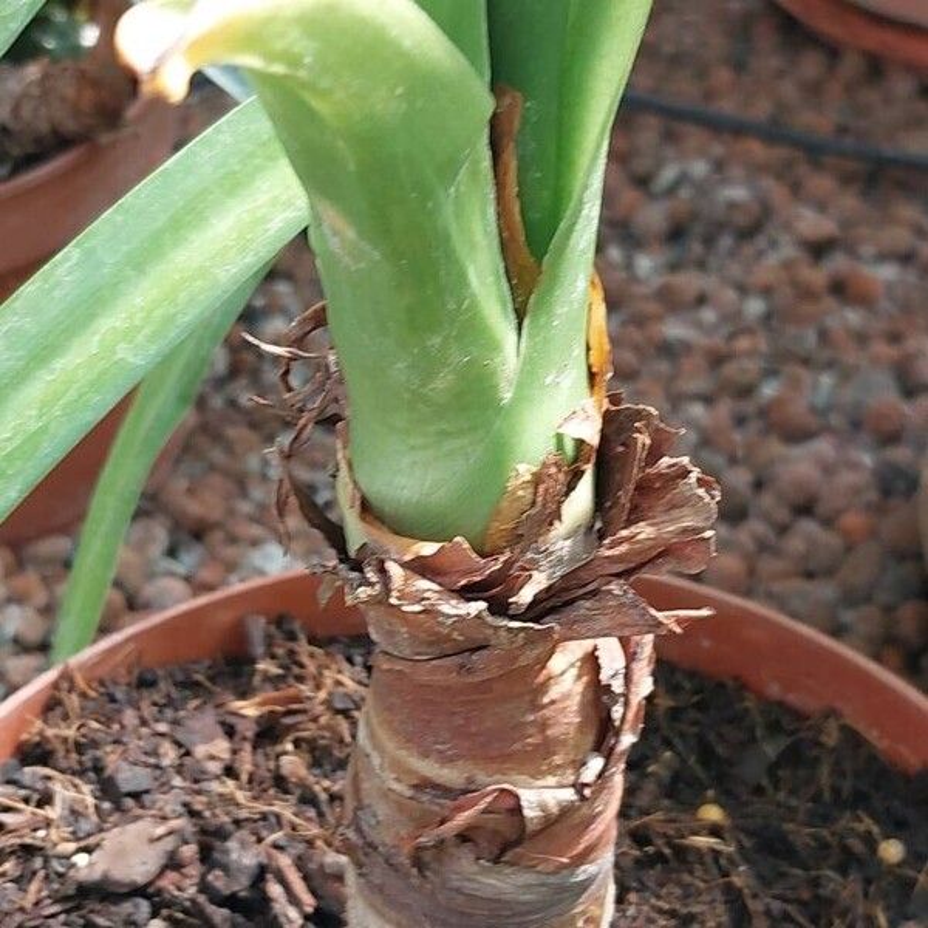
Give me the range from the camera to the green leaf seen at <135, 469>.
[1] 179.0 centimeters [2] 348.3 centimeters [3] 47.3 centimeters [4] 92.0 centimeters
3
